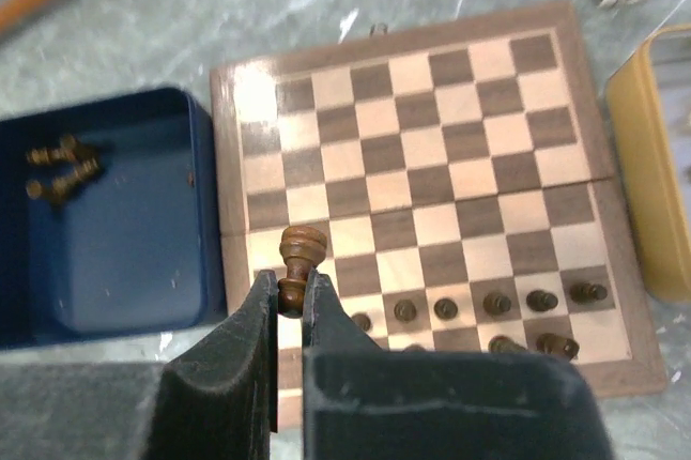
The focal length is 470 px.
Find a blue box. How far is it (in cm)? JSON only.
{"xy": [101, 269], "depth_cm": 39.4}
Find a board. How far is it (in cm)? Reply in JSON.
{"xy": [412, 139], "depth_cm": 34.9}
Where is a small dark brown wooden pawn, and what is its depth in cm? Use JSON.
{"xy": [302, 247], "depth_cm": 14.6}
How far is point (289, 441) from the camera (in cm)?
10.5
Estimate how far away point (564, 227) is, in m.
0.322
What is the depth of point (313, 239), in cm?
14.8
